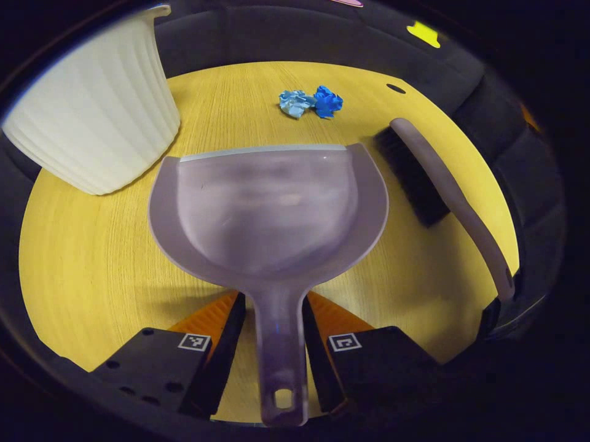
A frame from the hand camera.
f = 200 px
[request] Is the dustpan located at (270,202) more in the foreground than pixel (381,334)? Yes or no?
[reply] no
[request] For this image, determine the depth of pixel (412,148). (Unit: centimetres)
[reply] Pixel (412,148) sits about 17.0 cm away.
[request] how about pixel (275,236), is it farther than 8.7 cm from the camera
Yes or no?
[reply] yes
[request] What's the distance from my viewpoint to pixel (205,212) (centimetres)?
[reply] Estimated at 15.7 cm.
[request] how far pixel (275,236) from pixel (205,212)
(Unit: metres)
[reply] About 0.065 m apart.
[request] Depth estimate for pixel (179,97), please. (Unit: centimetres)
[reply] It's 23.8 cm away.
